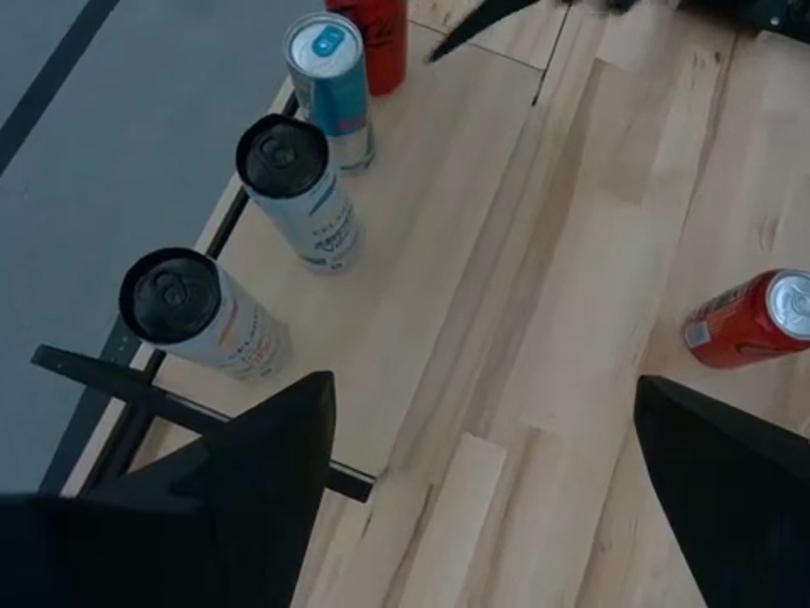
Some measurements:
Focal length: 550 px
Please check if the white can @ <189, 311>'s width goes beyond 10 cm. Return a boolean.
false
